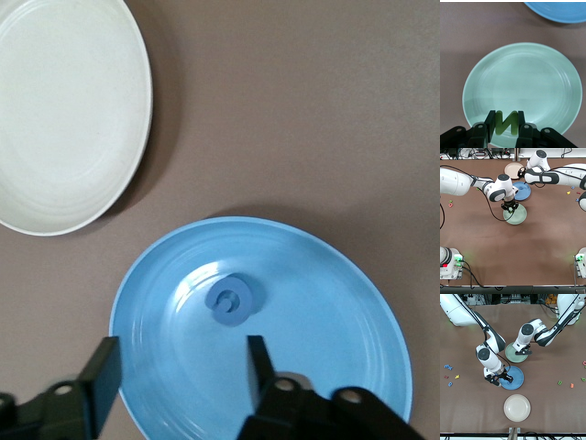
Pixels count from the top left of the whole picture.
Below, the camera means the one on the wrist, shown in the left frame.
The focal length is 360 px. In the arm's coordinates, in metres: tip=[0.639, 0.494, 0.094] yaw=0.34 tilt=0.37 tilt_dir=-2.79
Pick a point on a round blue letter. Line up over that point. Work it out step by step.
Round blue letter: at (233, 300)
Where the gripper would land: (235, 293)
Offset right in the image ≈ -0.002 m
Offset up in the image ≈ -0.006 m
Image right, in the arm's axes = (cos(yaw), sin(yaw)) = (cos(0.34), sin(0.34)) = (0.943, 0.333)
Image up, in the arm's axes = (-sin(yaw), cos(yaw)) = (-0.333, 0.943)
Move = offset right × image right + offset up × image up = -0.002 × (0.943, 0.333) + (-0.006) × (-0.333, 0.943) = (0.000, -0.006) m
Target = tip + move = (0.639, 0.494) + (0.000, -0.006) = (0.639, 0.488) m
Length of the move = √(0.000² + (-0.006)²) = 0.006 m
Already lined up (within 0.02 m)? 0.006 < 0.02, so yes
